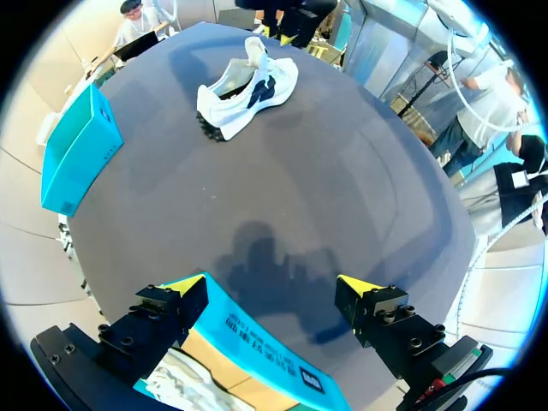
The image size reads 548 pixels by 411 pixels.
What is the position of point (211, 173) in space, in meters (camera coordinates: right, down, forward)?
(-0.117, -0.070, 0.332)

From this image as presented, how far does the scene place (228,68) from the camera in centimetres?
27.1

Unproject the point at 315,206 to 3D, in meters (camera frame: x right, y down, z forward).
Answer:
(0.079, -0.005, 0.325)

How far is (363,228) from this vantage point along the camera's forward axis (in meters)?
0.321

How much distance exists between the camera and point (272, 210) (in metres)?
0.321

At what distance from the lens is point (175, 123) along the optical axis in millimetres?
358

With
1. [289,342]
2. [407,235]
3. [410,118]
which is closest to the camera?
[289,342]

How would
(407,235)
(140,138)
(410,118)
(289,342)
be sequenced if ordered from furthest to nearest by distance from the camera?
(410,118), (140,138), (407,235), (289,342)

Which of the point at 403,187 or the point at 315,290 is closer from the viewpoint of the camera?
the point at 315,290

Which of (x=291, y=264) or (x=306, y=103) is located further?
(x=306, y=103)

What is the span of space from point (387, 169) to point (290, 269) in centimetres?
31.0

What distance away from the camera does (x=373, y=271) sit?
30.3 cm

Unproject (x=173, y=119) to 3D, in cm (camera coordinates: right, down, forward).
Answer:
(-24.6, -22.4, 36.1)

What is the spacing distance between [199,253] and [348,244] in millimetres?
270

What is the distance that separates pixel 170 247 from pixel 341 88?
57.5 centimetres

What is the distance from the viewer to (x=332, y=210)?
0.325m

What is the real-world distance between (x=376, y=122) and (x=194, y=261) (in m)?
0.534

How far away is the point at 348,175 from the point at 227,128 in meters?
0.261

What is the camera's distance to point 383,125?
0.383m

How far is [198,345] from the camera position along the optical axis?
252 millimetres

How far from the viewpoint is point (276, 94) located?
0.347 metres

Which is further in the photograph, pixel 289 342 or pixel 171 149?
pixel 171 149

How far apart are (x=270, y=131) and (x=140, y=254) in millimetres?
373
